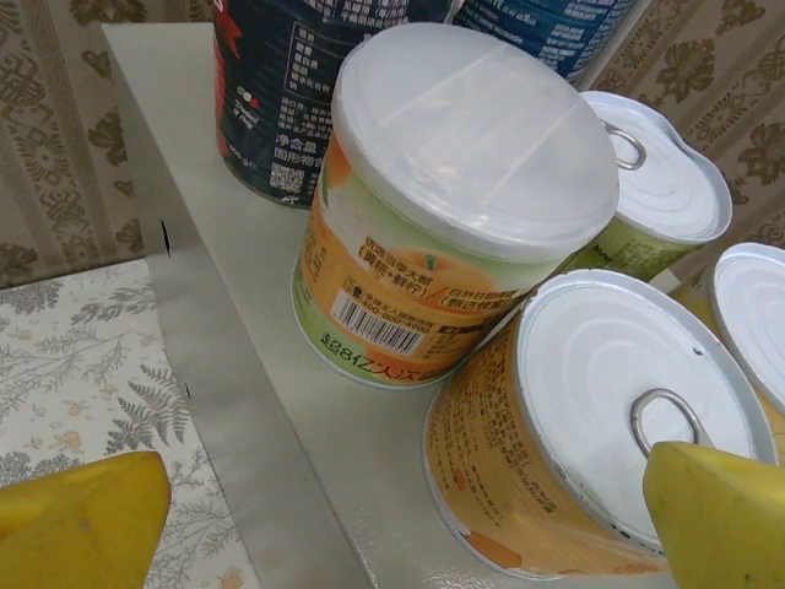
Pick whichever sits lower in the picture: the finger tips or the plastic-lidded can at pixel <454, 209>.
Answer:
the finger tips
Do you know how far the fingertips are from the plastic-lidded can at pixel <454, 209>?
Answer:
0.053 m
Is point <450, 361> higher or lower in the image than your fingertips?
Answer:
higher
